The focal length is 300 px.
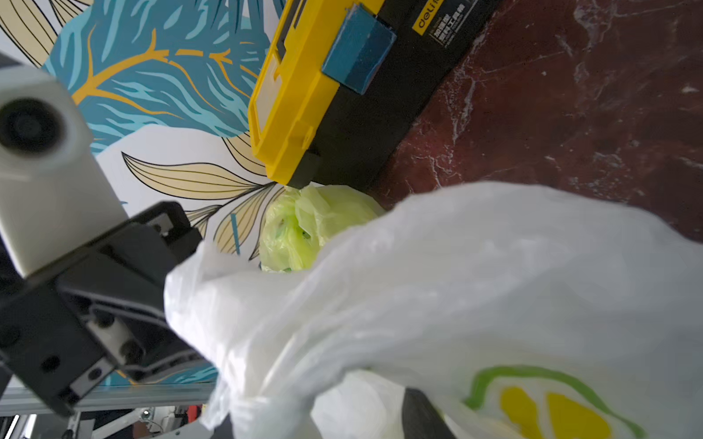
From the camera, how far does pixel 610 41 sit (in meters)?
0.261

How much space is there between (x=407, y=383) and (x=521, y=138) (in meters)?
0.281

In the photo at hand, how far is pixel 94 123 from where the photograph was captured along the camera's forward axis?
0.431m

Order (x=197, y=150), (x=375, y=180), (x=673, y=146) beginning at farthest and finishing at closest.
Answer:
(x=197, y=150)
(x=375, y=180)
(x=673, y=146)

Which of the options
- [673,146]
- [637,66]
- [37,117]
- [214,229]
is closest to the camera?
[37,117]

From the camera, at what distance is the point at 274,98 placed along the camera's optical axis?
0.371m

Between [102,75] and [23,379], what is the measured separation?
45.5 centimetres

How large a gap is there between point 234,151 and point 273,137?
21.8cm

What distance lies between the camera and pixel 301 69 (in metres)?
0.323

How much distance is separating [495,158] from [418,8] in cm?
16.3

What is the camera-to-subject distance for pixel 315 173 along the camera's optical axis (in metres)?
0.400

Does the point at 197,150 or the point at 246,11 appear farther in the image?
the point at 197,150

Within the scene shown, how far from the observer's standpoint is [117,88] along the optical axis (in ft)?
1.409

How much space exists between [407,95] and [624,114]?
20.9cm

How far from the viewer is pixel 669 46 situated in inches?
9.12

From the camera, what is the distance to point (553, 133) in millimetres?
279

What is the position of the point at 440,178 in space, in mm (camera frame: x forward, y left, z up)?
(366, -104, 45)

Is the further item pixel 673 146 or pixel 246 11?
pixel 246 11

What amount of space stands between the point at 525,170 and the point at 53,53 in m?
0.596

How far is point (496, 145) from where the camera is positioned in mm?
319

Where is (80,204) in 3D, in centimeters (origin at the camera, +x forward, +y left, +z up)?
(13.5, 13.1, 0.7)

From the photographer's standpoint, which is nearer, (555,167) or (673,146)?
(673,146)

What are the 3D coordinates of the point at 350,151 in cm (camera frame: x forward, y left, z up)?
(40.5, 0.3, 8.4)
